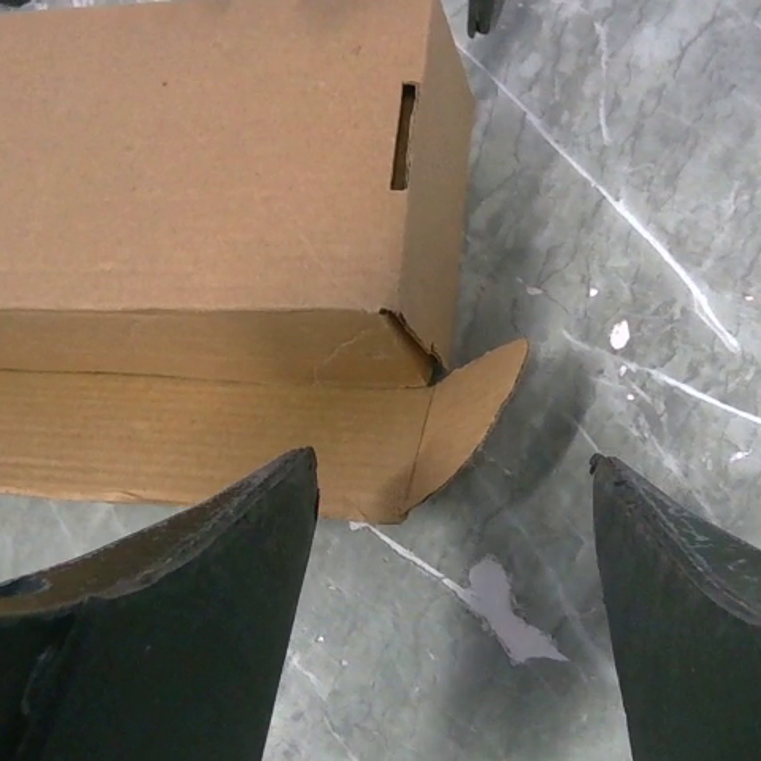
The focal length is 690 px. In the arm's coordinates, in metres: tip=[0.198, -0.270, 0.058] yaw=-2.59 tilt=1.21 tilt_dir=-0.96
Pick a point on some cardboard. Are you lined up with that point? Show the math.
Cardboard: at (135, 222)
Spot straight below the gripper: (482, 497)
Gap right in the picture ≈ -0.080 m
Gap up in the picture ≈ 0.060 m
Picture right, in the arm's axes = (cos(yaw), sin(yaw)) = (cos(-2.59), sin(-2.59)) = (-0.852, -0.524)
Picture up, in the arm's axes = (-sin(yaw), cos(yaw)) = (0.524, -0.852)
Move = gap right · picture right + gap up · picture up = -0.080 · (-0.852, -0.524) + 0.060 · (0.524, -0.852) = (0.100, -0.009) m
Goal = tip + move = (0.198, -0.270) + (0.100, -0.009) = (0.298, -0.279) m
Length of the move = √(0.100² + (-0.009)²) = 0.100 m
Lined up (within 0.02 m)? 0.100 ≥ 0.02, so no
